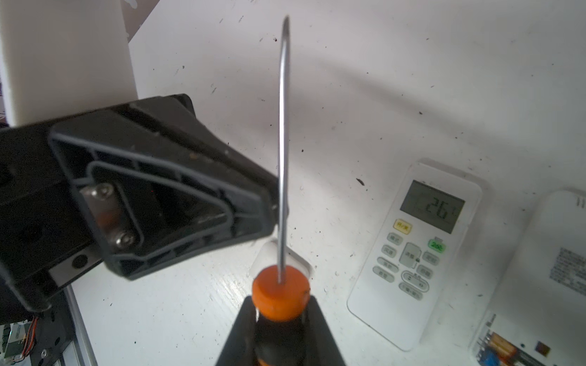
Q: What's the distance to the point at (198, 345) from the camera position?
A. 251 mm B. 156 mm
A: A. 251 mm
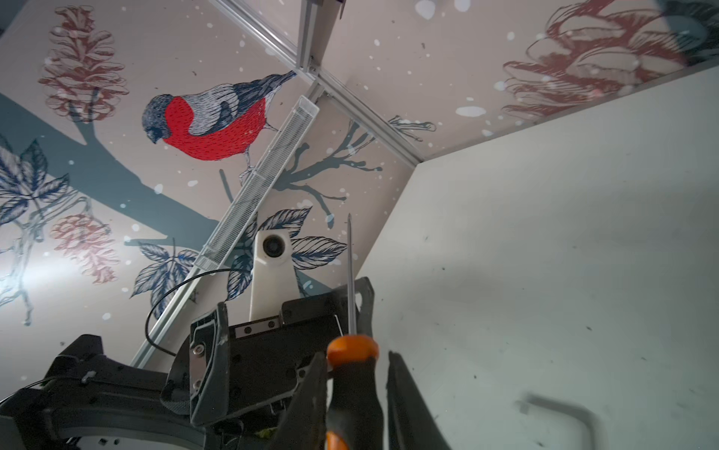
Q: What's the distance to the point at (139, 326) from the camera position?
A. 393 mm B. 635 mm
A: B. 635 mm
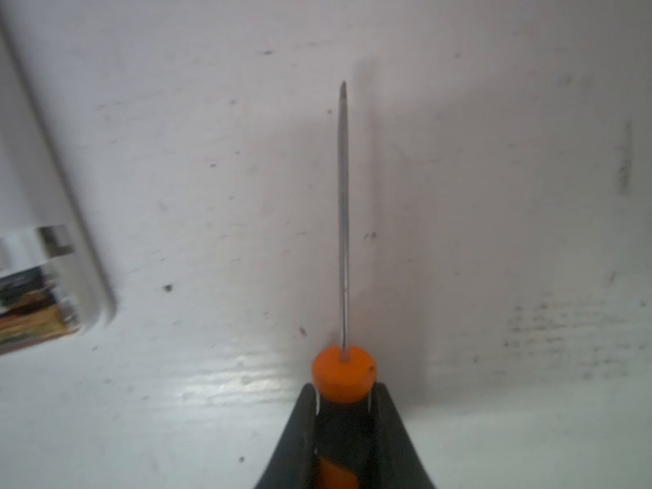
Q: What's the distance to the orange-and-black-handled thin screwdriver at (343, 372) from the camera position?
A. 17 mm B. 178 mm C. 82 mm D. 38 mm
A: C. 82 mm
